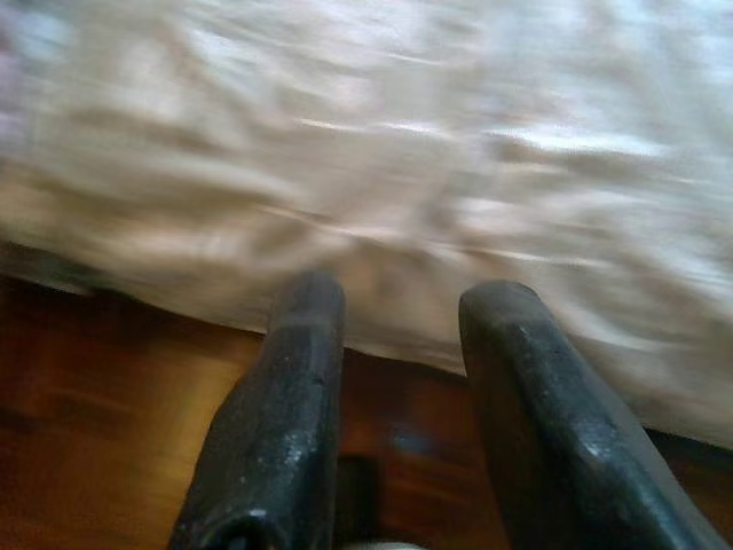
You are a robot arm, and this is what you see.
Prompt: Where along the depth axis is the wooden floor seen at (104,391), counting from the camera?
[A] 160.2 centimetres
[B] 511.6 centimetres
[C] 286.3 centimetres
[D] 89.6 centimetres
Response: D

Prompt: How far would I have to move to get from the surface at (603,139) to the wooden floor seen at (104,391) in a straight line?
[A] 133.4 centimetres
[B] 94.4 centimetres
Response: B

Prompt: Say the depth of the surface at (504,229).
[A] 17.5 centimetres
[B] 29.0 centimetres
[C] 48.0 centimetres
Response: B

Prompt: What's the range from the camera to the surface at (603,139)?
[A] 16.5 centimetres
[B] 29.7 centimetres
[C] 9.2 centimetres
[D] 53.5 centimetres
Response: B

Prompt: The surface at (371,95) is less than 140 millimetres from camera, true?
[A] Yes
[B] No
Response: B

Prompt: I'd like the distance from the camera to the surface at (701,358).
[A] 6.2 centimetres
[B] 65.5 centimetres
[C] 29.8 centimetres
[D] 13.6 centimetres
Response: C

